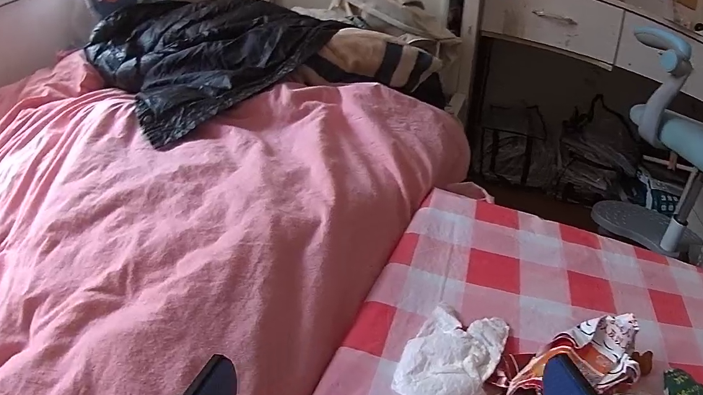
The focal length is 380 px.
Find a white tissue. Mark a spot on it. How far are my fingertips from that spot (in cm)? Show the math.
Where the fingertips would meet: at (386, 351), depth ≈ 13.1 cm
White tissue: at (446, 364), depth ≈ 27.7 cm
Forward = object depth - fingertip depth = 27.7 - 13.1 = 14.6 cm
Right of the fingertips ≈ 4.5 cm
Down from the fingertips ≈ 5.0 cm
Straight-line distance = sqrt(forward^2 + right^2 + down^2) = sqrt(14.6^2 + 4.5^2 + 5.0^2) = 16.1 cm
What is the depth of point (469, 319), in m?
0.328
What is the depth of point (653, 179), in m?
1.180
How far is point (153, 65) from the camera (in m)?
0.623
